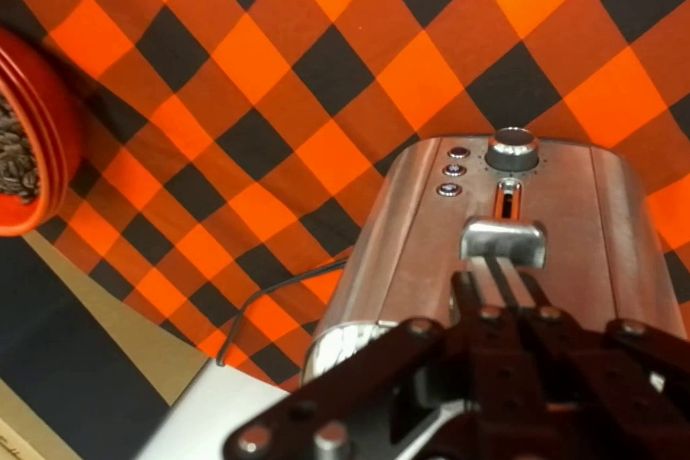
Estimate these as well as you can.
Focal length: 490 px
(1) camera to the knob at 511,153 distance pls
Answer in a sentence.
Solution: From where the picture was taken, the knob at 511,153 is about 24.1 cm away.
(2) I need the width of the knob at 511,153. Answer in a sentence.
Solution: The true width of the knob at 511,153 is 2.4 cm.
